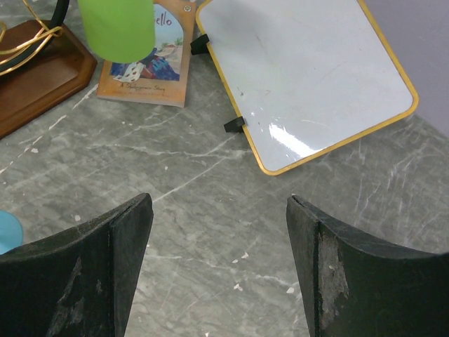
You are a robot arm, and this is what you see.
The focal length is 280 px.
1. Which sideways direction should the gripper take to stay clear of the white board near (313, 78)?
left
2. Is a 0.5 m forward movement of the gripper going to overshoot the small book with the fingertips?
yep
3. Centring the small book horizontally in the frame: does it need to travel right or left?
right
